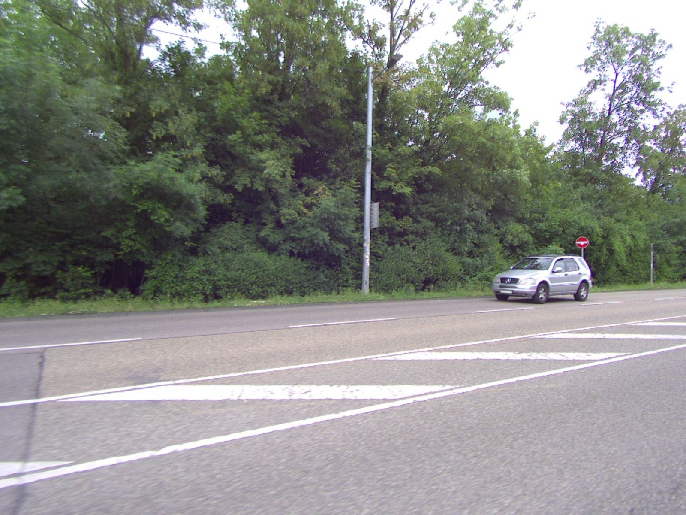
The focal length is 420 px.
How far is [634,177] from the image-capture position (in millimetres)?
38074

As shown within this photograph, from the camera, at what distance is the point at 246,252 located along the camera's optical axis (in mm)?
13882

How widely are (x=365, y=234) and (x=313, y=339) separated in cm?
890

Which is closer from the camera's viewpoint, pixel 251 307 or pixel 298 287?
pixel 251 307

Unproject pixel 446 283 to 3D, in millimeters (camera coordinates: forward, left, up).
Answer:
(18598, -4472, -1088)

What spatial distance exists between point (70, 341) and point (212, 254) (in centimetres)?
583

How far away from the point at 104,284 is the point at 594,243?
25.3m

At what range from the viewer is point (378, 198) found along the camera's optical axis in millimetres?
18962

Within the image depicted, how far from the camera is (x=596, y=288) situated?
64.9 feet

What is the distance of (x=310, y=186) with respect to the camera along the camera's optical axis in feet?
53.5

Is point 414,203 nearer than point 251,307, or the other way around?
point 251,307

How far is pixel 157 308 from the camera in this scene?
10995mm

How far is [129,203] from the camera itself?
1110cm

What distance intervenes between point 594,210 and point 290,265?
75.6 ft

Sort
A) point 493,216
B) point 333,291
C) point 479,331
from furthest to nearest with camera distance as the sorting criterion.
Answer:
1. point 493,216
2. point 333,291
3. point 479,331

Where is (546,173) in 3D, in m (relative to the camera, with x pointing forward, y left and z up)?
(29.41, -13.80, 5.51)

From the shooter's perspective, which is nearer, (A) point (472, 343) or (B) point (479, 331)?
(A) point (472, 343)

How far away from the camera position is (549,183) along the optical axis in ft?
79.7

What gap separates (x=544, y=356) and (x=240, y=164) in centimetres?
1058

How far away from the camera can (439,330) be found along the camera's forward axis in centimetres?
867

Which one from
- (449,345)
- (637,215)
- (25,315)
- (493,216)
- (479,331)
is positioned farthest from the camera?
(637,215)

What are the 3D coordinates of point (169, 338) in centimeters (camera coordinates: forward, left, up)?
(748, 314, -141)

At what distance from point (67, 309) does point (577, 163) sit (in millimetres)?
32419
